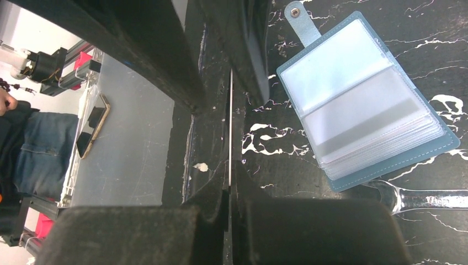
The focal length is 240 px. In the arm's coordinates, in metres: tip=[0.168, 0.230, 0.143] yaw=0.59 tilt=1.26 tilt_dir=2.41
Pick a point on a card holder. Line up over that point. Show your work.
Card holder: pixel (376, 128)
Going straight down, the gripper lands at: (306, 182)
Error right in the picture ≈ 0.074 m
Error up in the picture ≈ 0.038 m
Picture right, in the arm's axes = (cos(yaw), sin(yaw)) = (cos(0.59), sin(0.59)) = (0.831, 0.556)
Picture up, in the arm's axes = (-sin(yaw), cos(yaw)) = (-0.556, 0.831)
Move = error right × picture right + error up × picture up = 0.074 × (0.831, 0.556) + 0.038 × (-0.556, 0.831) = (0.040, 0.073) m
New position = tip + move = (0.168, 0.230) + (0.040, 0.073) = (0.208, 0.303) m
Length of the move = √(0.040² + 0.073²) = 0.083 m
Lined up to begin with (within 0.02 m)? 0.083 ≥ 0.02, so no
